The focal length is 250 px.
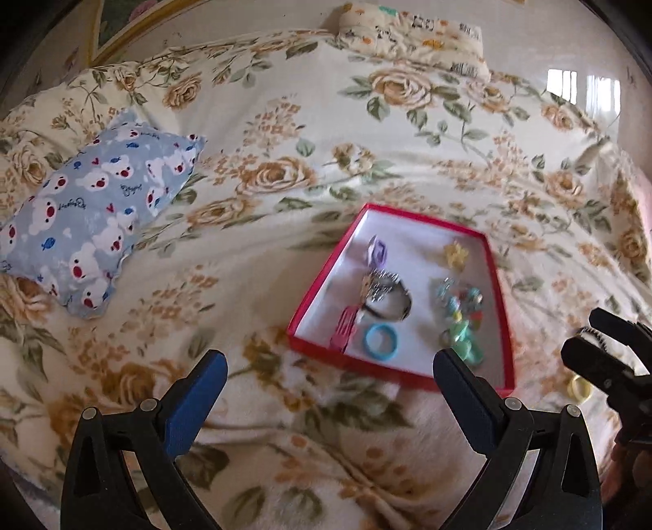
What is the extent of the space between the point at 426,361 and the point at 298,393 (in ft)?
0.445

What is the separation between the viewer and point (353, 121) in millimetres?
560

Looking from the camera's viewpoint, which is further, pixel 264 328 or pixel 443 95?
pixel 443 95

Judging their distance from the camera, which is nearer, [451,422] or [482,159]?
[451,422]

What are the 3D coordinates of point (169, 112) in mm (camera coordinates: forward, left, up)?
(563, 518, 532)

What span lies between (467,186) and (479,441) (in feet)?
2.232

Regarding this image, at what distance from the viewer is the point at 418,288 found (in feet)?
1.065

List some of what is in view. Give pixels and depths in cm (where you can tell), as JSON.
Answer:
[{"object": "purple ring", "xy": [377, 251]}, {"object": "red box", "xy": [326, 277], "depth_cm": 31.8}, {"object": "blue bear-print pillow", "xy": [94, 228]}, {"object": "silver bracelet", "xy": [385, 294]}, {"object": "flowered pillow", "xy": [412, 41]}, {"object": "blue ring", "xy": [381, 338]}]

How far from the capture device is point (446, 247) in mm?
371

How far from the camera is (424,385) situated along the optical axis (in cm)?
21.2

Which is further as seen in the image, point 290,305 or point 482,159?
point 482,159

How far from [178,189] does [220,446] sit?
64.1 cm

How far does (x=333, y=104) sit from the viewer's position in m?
0.541

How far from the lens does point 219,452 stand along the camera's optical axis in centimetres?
18.3

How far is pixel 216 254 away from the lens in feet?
1.321

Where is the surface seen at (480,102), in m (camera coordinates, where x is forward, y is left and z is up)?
(0.508, -0.436, 0.510)

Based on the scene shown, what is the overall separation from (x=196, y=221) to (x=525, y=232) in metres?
0.746

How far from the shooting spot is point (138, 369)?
0.241m
